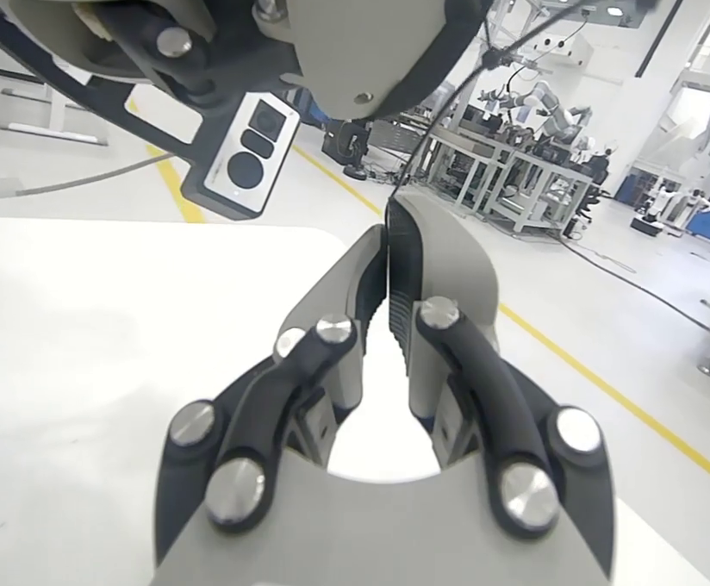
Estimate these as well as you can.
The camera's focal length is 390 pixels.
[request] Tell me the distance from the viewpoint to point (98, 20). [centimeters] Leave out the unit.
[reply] 9.1
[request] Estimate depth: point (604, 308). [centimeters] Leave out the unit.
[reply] 288.2
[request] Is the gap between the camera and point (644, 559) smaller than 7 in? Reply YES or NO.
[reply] NO
